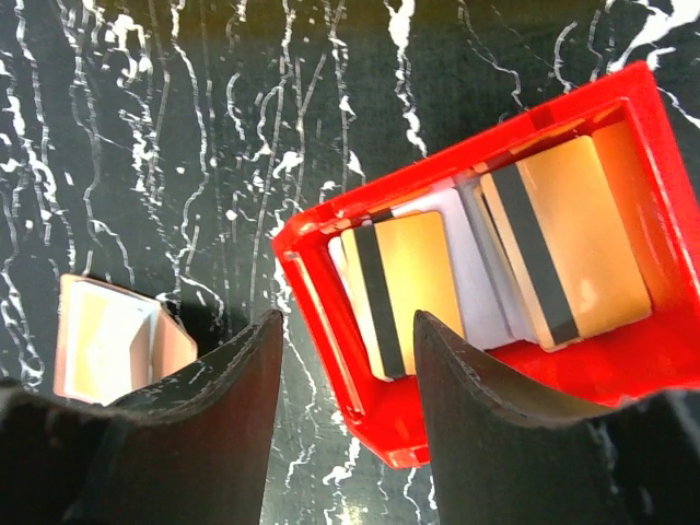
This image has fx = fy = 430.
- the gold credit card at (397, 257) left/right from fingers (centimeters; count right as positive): 2.4
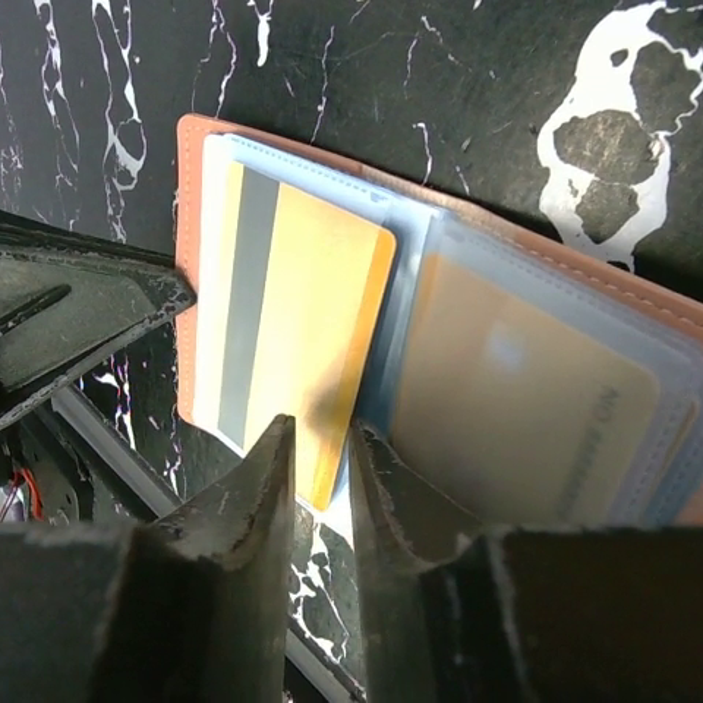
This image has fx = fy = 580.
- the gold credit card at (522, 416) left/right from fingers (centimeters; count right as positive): 3.8
